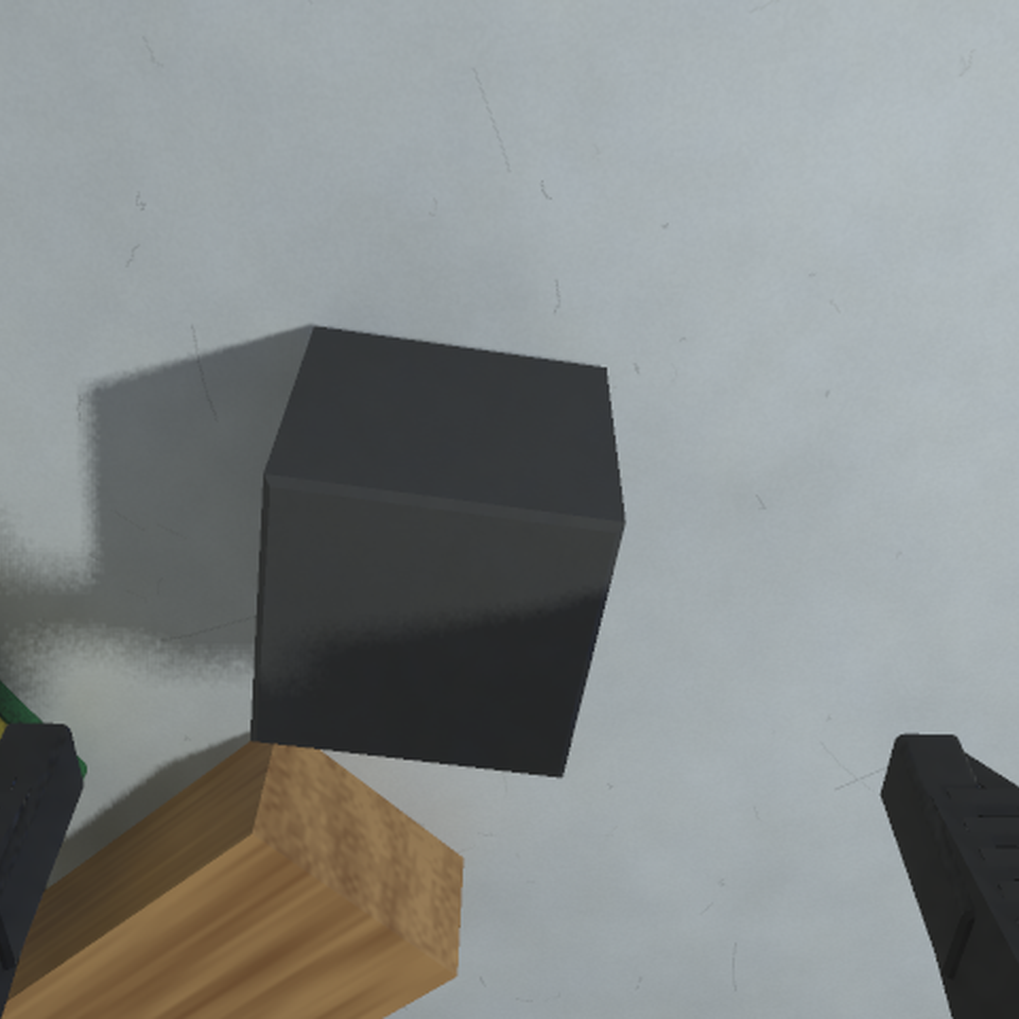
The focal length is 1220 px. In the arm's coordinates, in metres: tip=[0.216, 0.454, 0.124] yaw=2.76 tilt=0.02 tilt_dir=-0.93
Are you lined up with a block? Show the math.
Block: at (249, 905)
Going straight down, the gripper lands at: (493, 544)
Error right in the image ~ -0.045 m
Error up in the image ~ -0.095 m
Image right, in the arm's axes = (cos(yaw), sin(yaw)) = (cos(2.76), sin(2.76)) = (-0.928, 0.372)
Image up, in the arm's axes = (-sin(yaw), cos(yaw)) = (-0.372, -0.928)
Move = error right * image right + error up * image up = -0.045 * (-0.928, 0.372) + (-0.095) * (-0.372, -0.928) = (0.077, 0.071) m
New position = tip + move = (0.216, 0.454) + (0.077, 0.071) = (0.293, 0.525) m
Length of the move = sqrt(0.077**2 + 0.071**2) = 0.105 m
Lined up (within 0.02 m)? 0.105 >= 0.02, so no
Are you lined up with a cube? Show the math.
Cube: at (434, 553)
Going straight down, the gripper lands at: (493, 544)
Error right in the image ~ -0.008 m
Error up in the image ~ -0.001 m
Image right, in the arm's axes = (cos(yaw), sin(yaw)) = (cos(2.76), sin(2.76)) = (-0.928, 0.372)
Image up, in the arm's axes = (-sin(yaw), cos(yaw)) = (-0.372, -0.928)
Move = error right * image right + error up * image up = -0.008 * (-0.928, 0.372) + (-0.001) * (-0.372, -0.928) = (0.008, -0.002) m
New position = tip + move = (0.216, 0.454) + (0.008, -0.002) = (0.224, 0.452) m
Length of the move = sqrt(0.008**2 + (-0.002)**2) = 0.008 m
Lined up (within 0.02 m)? 0.008 < 0.02, so yes
